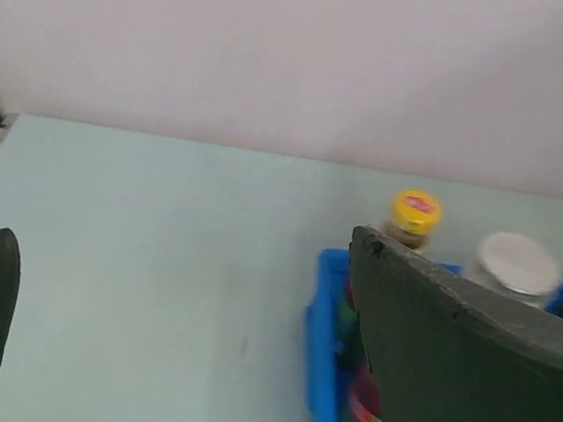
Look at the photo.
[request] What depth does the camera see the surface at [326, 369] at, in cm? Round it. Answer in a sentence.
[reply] It's roughly 44 centimetres from the lens.
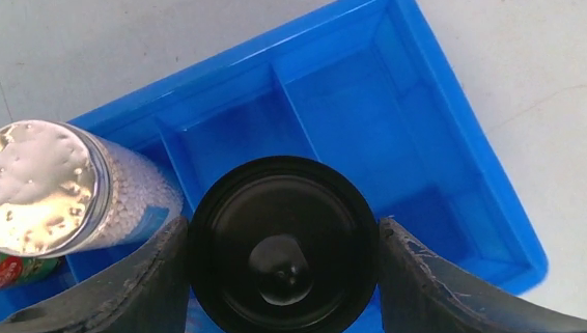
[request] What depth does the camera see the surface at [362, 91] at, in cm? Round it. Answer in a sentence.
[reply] It's roughly 34 centimetres from the lens.
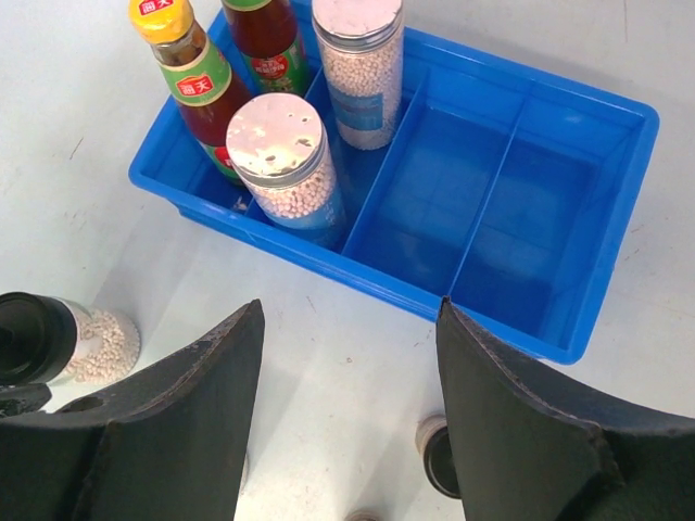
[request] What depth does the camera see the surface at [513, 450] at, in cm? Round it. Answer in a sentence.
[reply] It's roughly 8 centimetres from the lens.
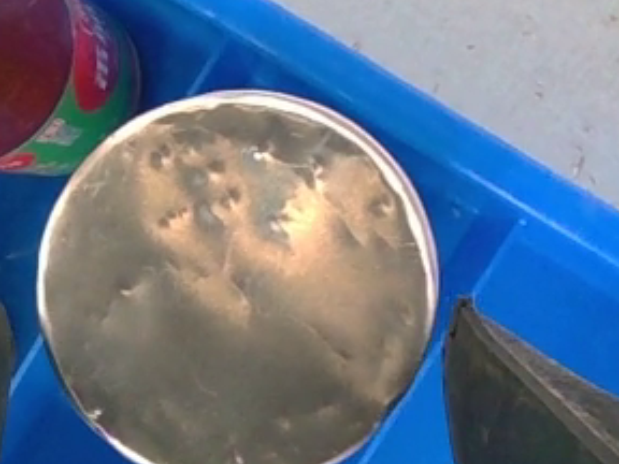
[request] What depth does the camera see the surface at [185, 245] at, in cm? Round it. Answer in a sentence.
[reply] It's roughly 13 centimetres from the lens.
